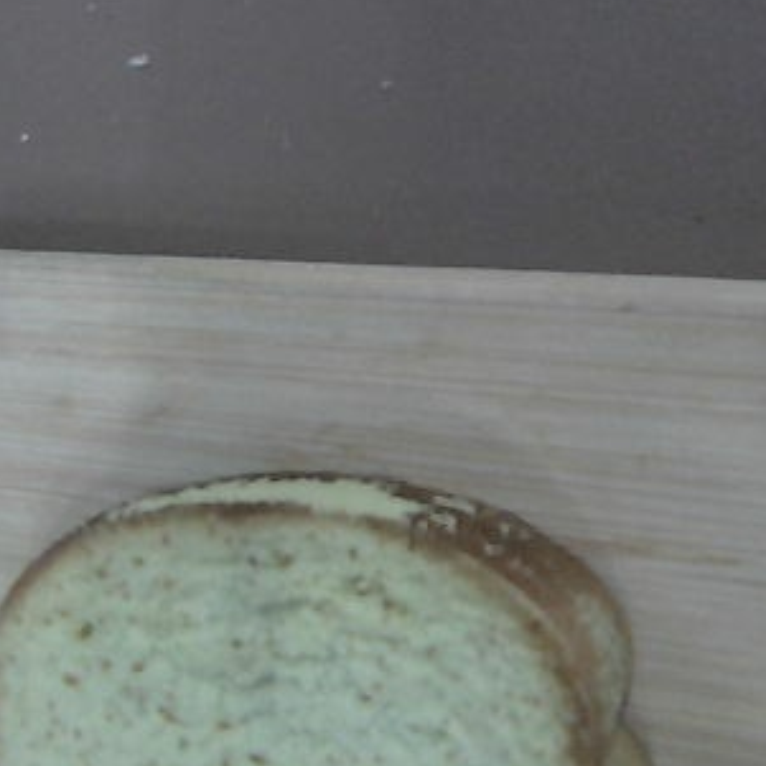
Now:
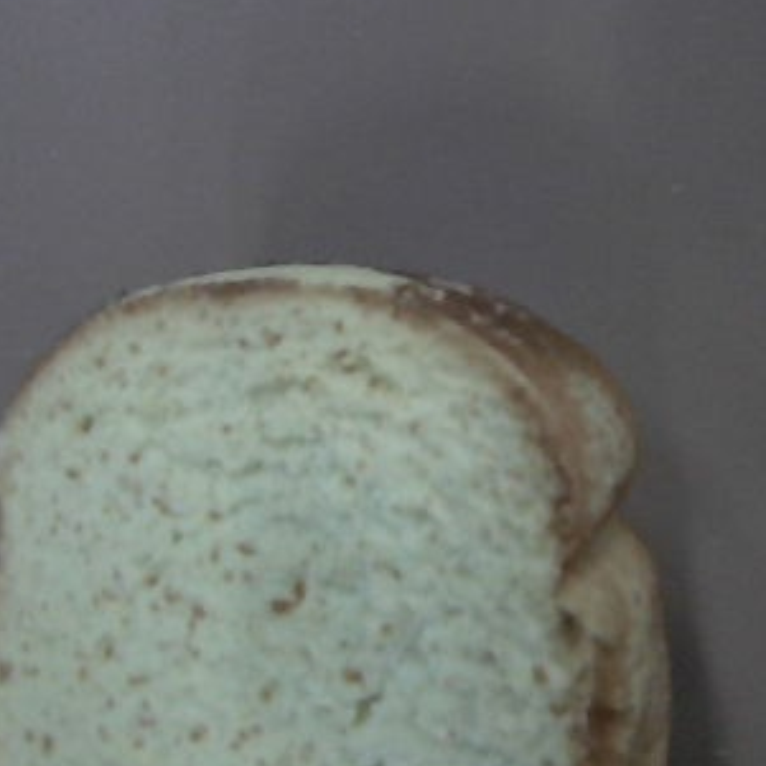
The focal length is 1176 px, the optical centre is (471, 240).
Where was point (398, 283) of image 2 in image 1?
moved
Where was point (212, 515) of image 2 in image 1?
moved
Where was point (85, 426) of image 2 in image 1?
moved
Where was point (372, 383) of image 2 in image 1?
moved
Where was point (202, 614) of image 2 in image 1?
moved
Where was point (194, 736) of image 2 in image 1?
out of view
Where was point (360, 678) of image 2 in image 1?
out of view
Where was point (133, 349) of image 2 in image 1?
moved
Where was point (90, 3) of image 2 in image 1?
out of view
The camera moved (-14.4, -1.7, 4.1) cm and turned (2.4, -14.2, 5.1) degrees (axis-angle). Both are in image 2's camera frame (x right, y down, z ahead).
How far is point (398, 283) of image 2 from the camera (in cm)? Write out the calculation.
Same point in image 1: it moved, so can't triangulate
Depth by eye ≈ 16.0 cm
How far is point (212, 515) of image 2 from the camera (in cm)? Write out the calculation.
Same point in image 1: it moved, so can't triangulate
Depth by eye ≈ 15.6 cm
